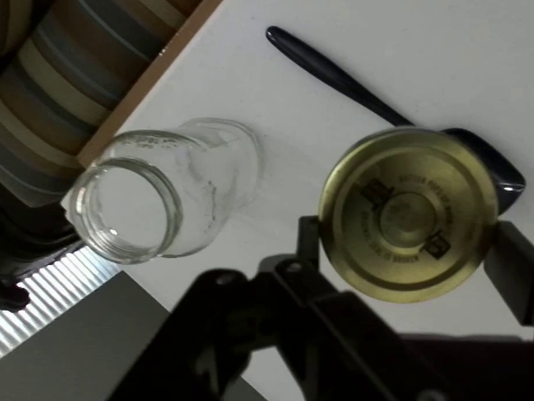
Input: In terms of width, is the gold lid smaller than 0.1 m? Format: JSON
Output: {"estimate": true}
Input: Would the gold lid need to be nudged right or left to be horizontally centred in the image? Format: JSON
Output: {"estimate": "left"}
